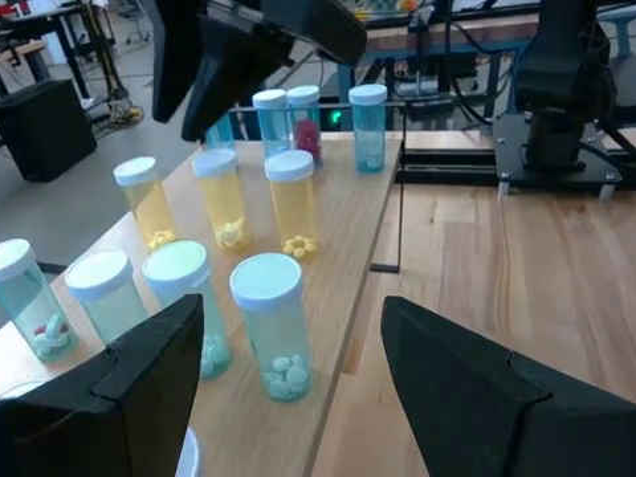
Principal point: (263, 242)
Please determine the vector pointing from the gripper's fingertips to the yellow bottle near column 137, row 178, with components in cm along the camera axes (x right, y down, z forward).
Answer: (-8.5, -5.7, 14.8)
